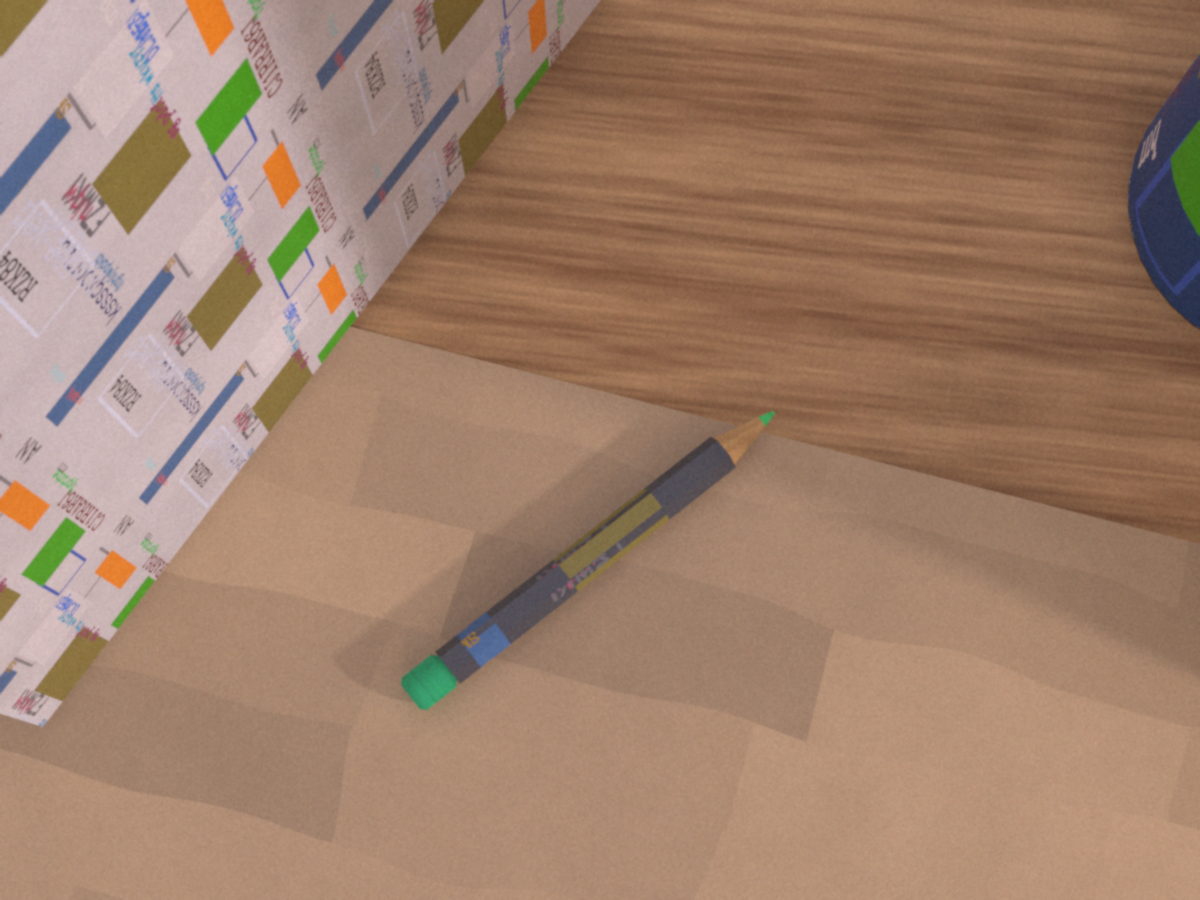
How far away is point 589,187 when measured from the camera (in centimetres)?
46.5

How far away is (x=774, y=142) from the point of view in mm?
467

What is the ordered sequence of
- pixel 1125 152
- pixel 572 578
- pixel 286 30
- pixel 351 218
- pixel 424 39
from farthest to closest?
1. pixel 1125 152
2. pixel 572 578
3. pixel 351 218
4. pixel 424 39
5. pixel 286 30

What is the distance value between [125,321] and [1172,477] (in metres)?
0.23

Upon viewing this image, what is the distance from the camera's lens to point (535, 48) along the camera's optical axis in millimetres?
448

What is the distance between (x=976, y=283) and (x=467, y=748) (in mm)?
144

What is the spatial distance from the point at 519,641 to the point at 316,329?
0.246ft

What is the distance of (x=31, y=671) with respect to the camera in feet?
1.34

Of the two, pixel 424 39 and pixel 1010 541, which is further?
pixel 1010 541

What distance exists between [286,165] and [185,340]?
3.5 centimetres

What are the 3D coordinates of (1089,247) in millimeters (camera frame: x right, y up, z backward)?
(104, 43, -462)

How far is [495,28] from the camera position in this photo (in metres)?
0.41

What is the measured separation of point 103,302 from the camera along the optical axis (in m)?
0.33

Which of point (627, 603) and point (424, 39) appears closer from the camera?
point (424, 39)

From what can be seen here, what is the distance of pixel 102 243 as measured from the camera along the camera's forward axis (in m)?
0.31

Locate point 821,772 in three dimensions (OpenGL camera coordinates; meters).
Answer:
(0.044, -0.065, -0.437)

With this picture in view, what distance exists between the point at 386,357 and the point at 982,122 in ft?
0.45

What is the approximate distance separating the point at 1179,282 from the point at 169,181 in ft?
0.72

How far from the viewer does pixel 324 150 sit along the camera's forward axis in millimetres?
371

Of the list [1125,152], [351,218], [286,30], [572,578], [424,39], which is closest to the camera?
[286,30]

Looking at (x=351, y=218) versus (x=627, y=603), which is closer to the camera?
(x=351, y=218)

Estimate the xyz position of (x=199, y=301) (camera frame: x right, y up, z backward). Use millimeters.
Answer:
(-67, 25, -362)

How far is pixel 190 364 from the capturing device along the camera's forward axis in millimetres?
379
